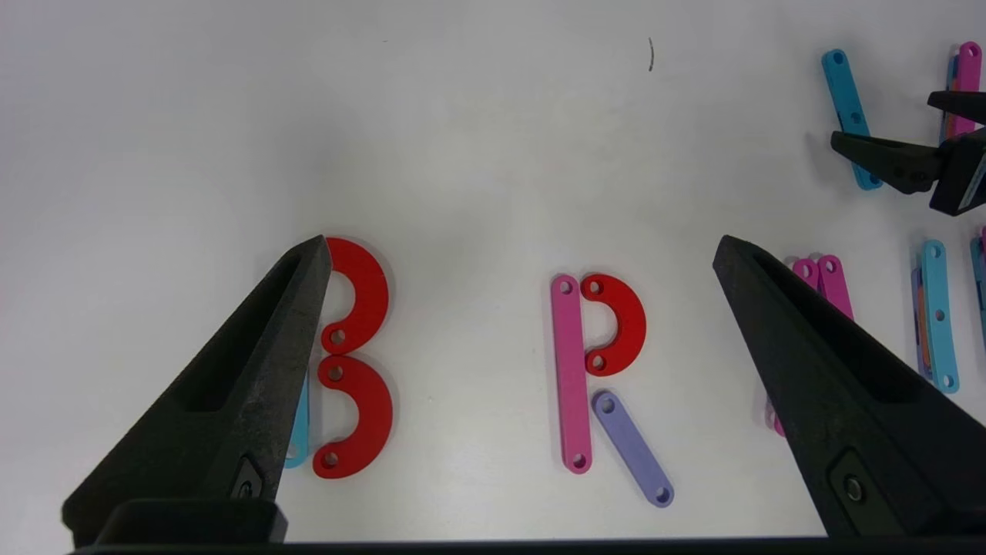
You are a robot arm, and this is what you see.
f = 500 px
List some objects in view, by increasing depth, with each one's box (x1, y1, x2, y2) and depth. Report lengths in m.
blue plastic strip: [284, 373, 309, 469]; 0.291 m
red curved plastic piece: [313, 356, 393, 479]; 0.305 m
red curved plastic piece: [321, 237, 389, 355]; 0.314 m
purple plastic strip: [592, 391, 674, 508]; 0.333 m
pink plastic strip: [550, 274, 592, 474]; 0.336 m
red curved plastic piece: [580, 274, 646, 376]; 0.337 m
pink plastic strip: [817, 255, 854, 320]; 0.371 m
pink plastic strip: [793, 258, 819, 291]; 0.375 m
blue plastic strip: [920, 240, 959, 393]; 0.389 m
blue plastic strip: [821, 49, 882, 190]; 0.399 m
blue plastic strip: [970, 237, 986, 345]; 0.408 m

